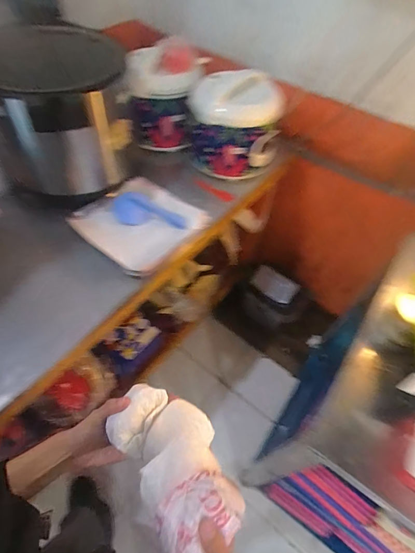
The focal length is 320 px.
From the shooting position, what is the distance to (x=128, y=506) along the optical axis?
1132mm

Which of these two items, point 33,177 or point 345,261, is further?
point 345,261

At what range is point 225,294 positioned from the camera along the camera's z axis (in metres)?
1.48

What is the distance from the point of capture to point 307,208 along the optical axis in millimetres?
1407

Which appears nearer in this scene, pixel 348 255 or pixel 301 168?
pixel 301 168

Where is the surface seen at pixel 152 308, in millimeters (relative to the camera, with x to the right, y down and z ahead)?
(-212, 125, 1242)

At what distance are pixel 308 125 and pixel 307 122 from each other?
13mm

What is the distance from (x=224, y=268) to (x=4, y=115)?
928 millimetres

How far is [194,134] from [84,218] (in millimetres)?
401

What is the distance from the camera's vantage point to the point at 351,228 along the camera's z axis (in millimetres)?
1370

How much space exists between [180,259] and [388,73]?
0.75 metres

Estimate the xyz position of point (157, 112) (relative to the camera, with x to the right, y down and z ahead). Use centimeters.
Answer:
(-15.0, -49.3, 97.0)

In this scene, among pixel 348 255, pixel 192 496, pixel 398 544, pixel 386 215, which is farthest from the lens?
pixel 348 255

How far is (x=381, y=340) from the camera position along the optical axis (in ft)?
2.35

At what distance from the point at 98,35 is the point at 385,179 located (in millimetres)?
1027

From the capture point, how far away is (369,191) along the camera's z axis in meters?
1.23

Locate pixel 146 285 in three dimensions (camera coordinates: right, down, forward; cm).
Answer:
(-15.3, 2.2, 81.2)

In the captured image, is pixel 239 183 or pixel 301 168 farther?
pixel 301 168

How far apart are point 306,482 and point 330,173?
3.341ft

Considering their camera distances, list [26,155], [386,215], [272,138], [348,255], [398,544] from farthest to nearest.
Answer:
[348,255], [386,215], [272,138], [26,155], [398,544]

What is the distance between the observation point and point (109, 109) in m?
0.82

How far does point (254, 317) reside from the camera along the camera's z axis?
5.097 ft

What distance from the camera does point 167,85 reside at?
0.95 m
